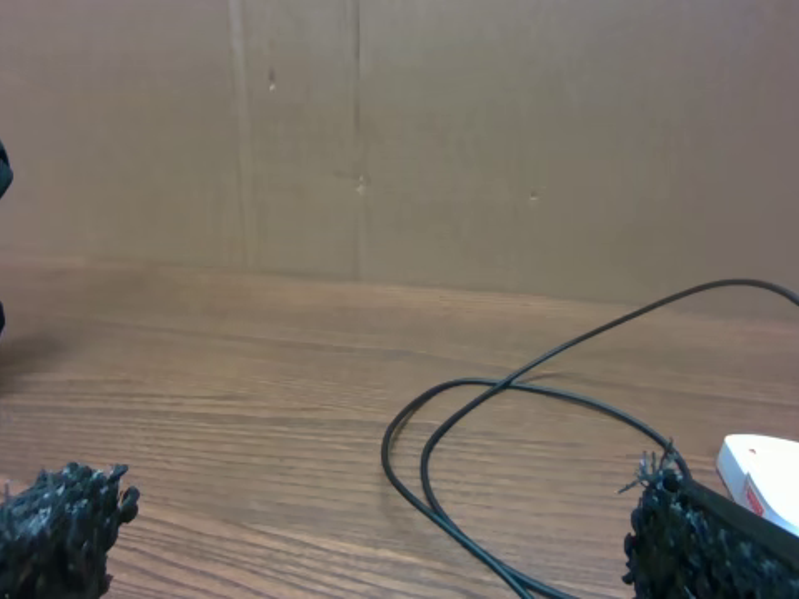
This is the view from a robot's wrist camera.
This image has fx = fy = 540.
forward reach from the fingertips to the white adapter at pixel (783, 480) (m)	0.151
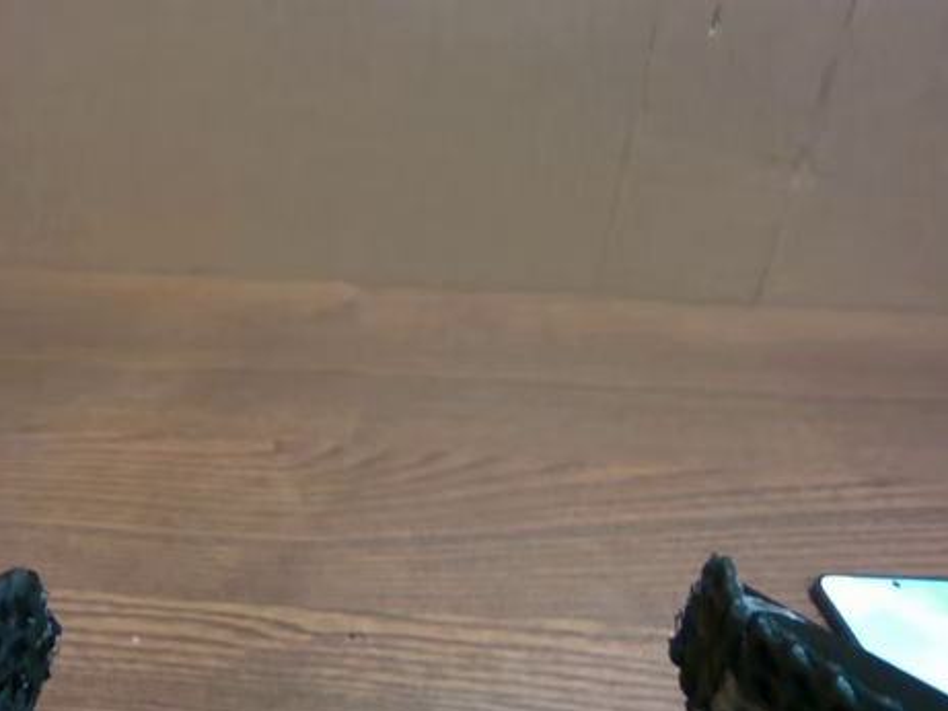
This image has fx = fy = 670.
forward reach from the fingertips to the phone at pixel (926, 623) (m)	0.144
